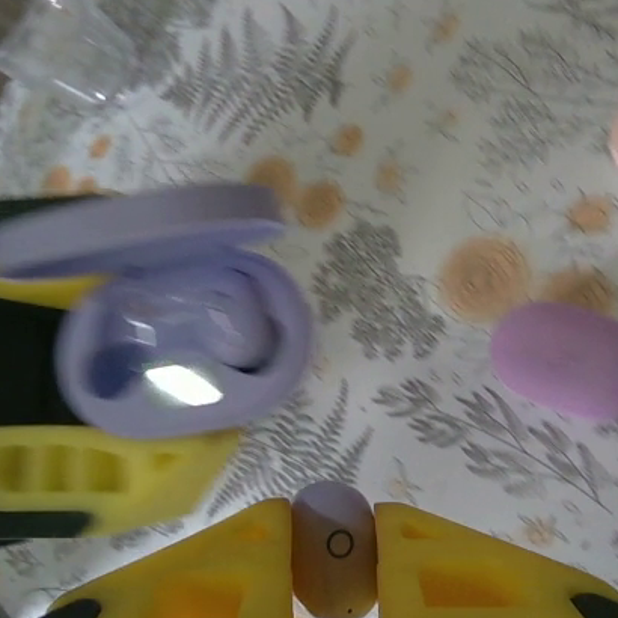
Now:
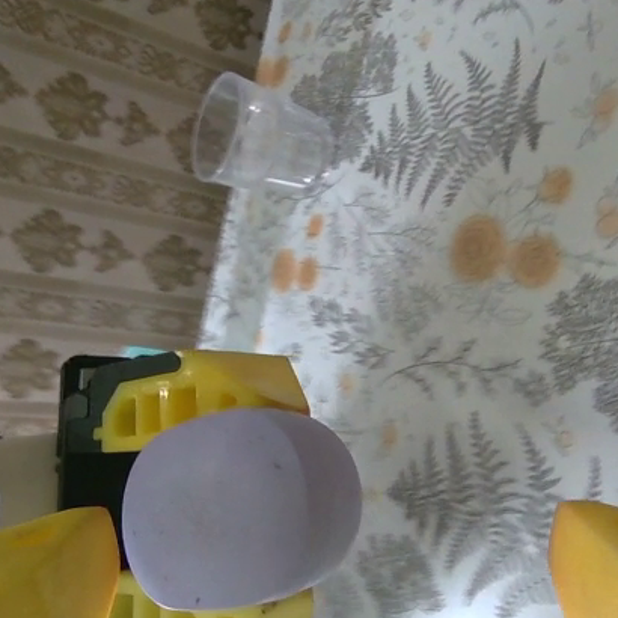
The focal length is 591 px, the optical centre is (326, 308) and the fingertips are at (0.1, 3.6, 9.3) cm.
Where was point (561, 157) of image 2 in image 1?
[356, 117]
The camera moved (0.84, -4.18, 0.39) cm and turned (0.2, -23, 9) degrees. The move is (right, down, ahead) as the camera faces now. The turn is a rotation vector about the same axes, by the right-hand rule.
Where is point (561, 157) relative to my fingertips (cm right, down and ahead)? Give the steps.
Same point in image 1: (356, 117)
Lens distortion: small
Corrected for the turn = (356, 117) rotated by (-0.2, 23, -9) degrees = (576, 78)
Shift in y = 78 - 157 = -79 px
Pixels from centre = 78 - 308 = -230 px
Depth = (focal length * move down - pixels from centre * move ahead) / shift = (591 * (-4.18) - (-230) * 0.39) / (-79) = (-2470.38 - (-89.7)) / (-79) = -2380.68 / (-79) = 30.1 cm
Right of the camera = (x - centre x) * depth / focal length = (561 - 326) * 30.1 / 591 = 12.0 cm
Down from the camera = (y - centre y) * depth / focal length = (157 - 308) * 30.1 / 591 = -7.7 cm
Offset = (right, down, depth) - fingertips = (12.0, -7.7, 30.1) - (0.1, 3.6, 9.3) = (11.9, -11.3, 20.8) cm
Would closing now pinch that exact spot? no
